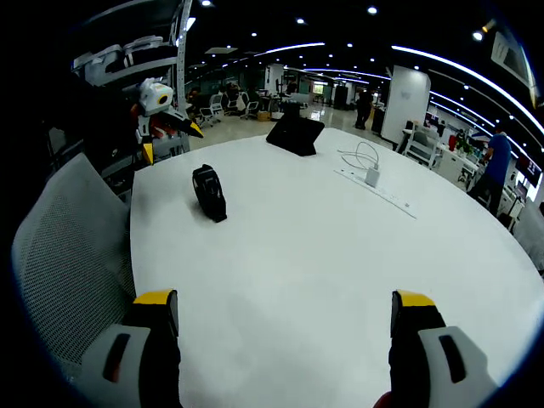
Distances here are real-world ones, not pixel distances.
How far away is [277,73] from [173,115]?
6.616 m

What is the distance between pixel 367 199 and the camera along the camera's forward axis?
1.401 feet

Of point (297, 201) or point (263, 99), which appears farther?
point (263, 99)

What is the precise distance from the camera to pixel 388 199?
0.434 m

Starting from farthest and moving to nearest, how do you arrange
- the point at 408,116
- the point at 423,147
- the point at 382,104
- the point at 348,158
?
the point at 382,104 → the point at 408,116 → the point at 423,147 → the point at 348,158

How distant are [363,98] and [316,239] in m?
6.011

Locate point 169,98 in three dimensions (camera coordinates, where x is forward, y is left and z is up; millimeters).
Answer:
(296, 247, 250)

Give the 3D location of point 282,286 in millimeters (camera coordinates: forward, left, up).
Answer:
(239, -5, -109)

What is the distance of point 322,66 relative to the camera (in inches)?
200.28

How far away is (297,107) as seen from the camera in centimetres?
467.3

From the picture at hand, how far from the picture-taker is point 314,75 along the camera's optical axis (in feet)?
16.591

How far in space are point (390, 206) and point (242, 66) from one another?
713.8 centimetres

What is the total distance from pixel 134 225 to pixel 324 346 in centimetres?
42.0

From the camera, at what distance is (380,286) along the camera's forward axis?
0.763ft

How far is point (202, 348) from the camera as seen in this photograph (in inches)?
6.06

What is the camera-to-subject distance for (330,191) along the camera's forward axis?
0.444 metres

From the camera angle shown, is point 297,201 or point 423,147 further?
point 423,147

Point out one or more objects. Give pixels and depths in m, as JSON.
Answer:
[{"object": "tape measure", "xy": [209, 193], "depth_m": 0.313}]
